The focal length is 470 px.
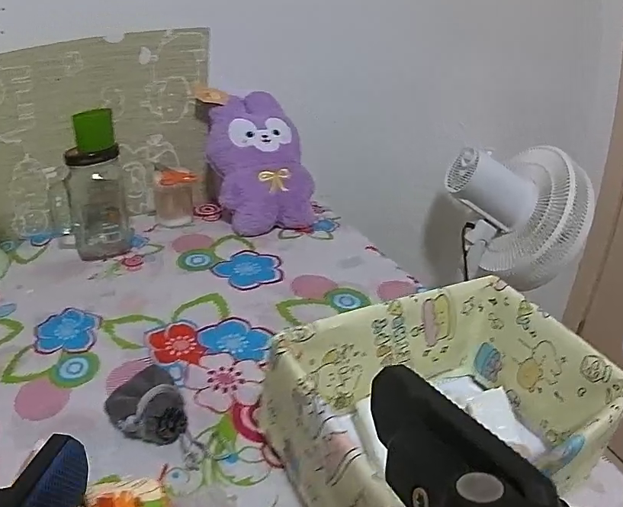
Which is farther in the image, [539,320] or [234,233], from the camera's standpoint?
[234,233]

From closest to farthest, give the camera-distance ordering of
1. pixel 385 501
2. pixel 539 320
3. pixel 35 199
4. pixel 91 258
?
pixel 385 501 < pixel 539 320 < pixel 91 258 < pixel 35 199

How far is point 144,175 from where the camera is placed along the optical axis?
0.686 meters

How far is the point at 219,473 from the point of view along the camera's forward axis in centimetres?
29.2

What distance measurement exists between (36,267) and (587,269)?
52.97 inches

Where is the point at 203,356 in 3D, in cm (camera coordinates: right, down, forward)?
(-9.6, 9.1, 40.3)

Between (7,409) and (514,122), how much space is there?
104.3 centimetres

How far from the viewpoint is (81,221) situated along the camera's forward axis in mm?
533

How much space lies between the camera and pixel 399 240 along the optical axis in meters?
0.956

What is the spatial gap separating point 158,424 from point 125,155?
0.483m

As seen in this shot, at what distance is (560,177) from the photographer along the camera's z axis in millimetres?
745

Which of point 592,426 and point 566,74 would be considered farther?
point 566,74

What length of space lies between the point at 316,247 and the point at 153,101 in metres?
0.325

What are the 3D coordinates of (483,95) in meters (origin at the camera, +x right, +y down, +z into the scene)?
(0.356, -0.332, 0.891)

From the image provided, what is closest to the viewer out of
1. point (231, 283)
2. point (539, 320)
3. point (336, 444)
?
point (336, 444)

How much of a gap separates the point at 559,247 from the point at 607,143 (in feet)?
2.202

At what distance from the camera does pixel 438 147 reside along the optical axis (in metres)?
0.899

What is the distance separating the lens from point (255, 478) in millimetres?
291

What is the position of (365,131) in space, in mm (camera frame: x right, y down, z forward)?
(98, -218, 818)

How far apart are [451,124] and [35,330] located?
80.3 cm

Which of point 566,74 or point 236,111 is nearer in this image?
point 236,111

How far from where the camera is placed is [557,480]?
0.690 feet

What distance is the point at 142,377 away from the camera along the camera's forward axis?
326 millimetres
